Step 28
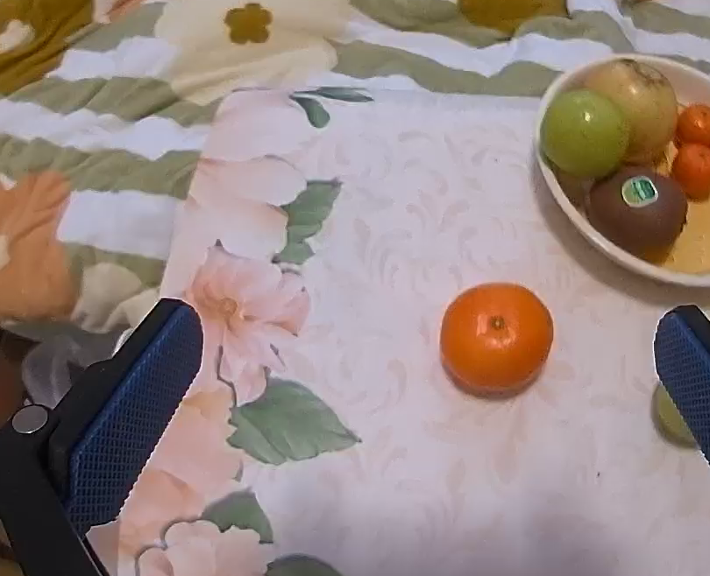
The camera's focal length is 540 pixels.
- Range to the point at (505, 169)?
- around 13.9 inches
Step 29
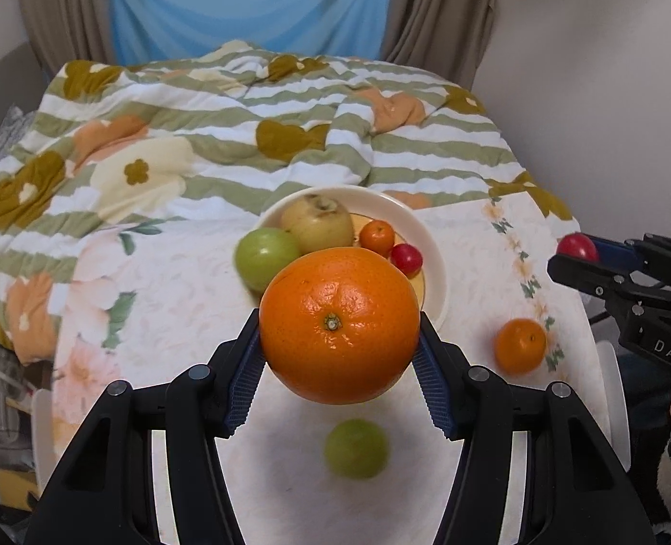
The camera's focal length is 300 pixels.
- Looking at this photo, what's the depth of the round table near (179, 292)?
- around 10.8 inches
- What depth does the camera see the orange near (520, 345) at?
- around 9.5 inches
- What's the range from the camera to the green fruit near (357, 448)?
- around 7.4 inches
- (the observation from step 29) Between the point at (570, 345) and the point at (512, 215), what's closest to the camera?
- the point at (570, 345)
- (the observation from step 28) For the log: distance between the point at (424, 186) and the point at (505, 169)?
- around 2.3 inches
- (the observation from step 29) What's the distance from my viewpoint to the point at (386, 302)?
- around 3.6 inches
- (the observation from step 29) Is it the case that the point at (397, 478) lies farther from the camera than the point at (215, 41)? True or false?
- false
